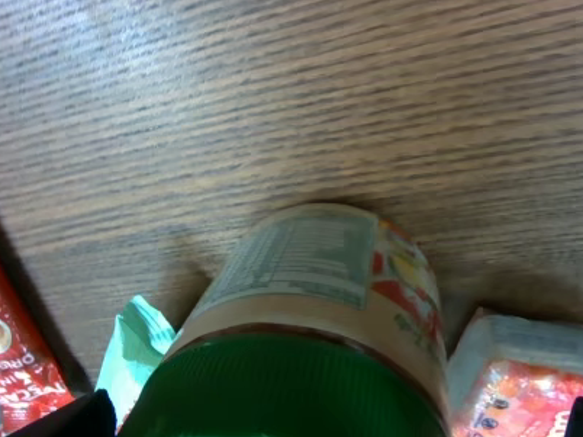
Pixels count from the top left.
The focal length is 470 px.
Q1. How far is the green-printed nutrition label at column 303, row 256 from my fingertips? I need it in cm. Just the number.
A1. 3.6

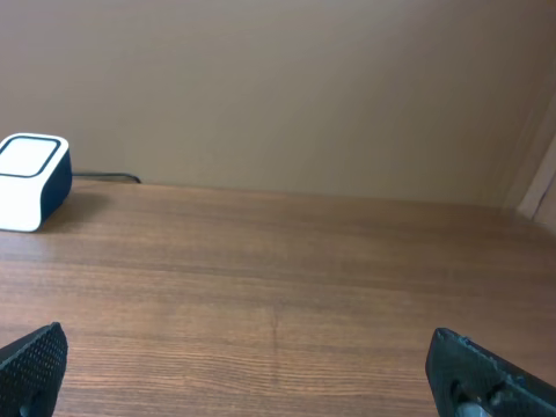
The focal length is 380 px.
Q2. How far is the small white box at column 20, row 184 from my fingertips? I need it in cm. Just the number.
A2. 44.4

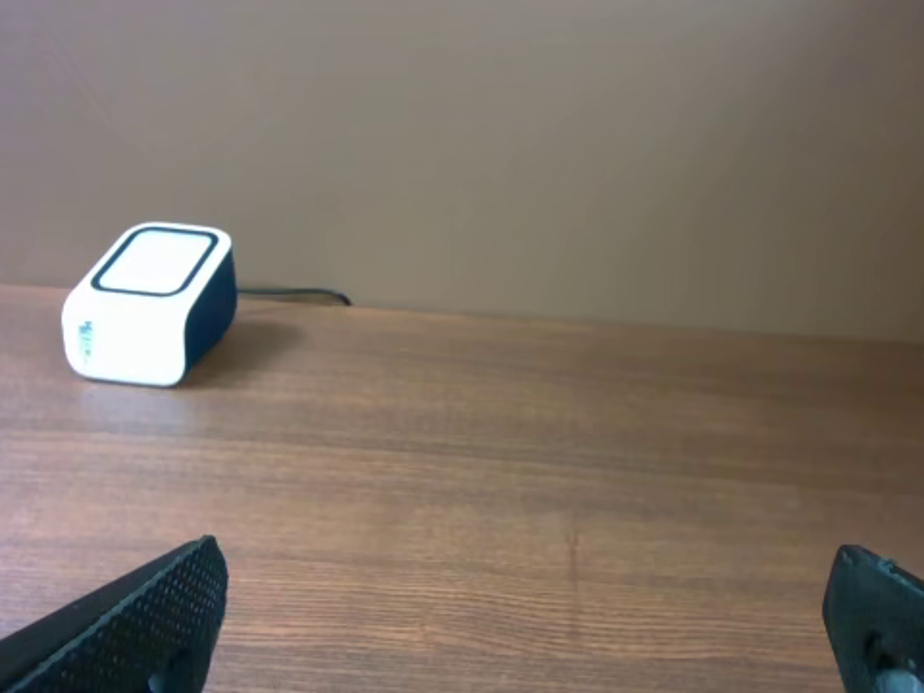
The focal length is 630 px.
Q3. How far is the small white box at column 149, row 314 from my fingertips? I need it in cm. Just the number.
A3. 44.2

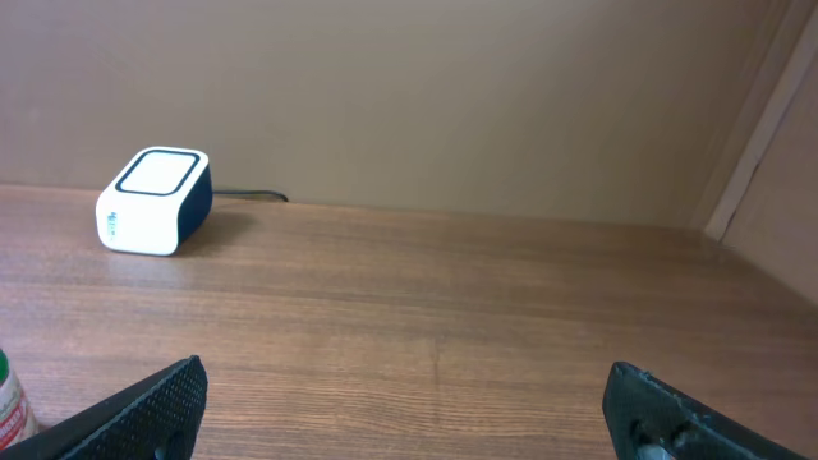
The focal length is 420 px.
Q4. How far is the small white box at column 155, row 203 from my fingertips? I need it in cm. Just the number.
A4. 44.4

